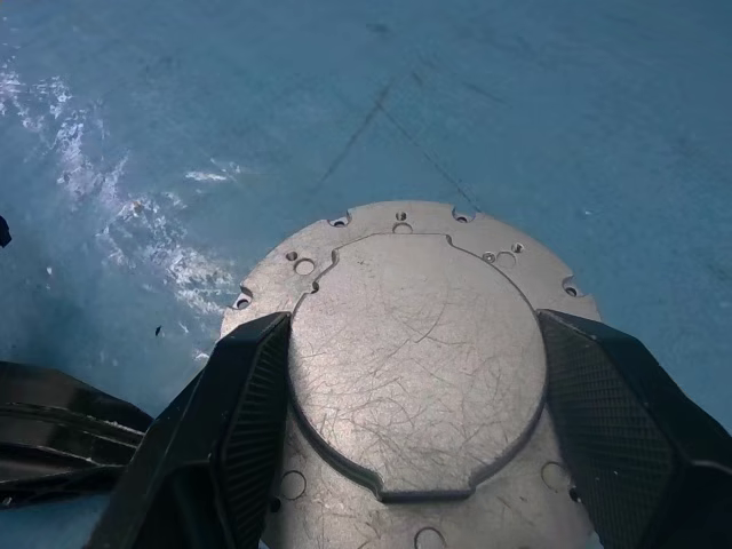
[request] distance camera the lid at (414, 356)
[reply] 9 centimetres or so.
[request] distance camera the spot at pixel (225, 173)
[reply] 19 centimetres or so.
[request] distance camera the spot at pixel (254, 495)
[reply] 7 centimetres or so.
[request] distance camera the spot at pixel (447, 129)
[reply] 19 centimetres or so.
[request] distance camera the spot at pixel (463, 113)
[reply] 20 centimetres or so.
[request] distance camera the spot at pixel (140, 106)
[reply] 20 centimetres or so.
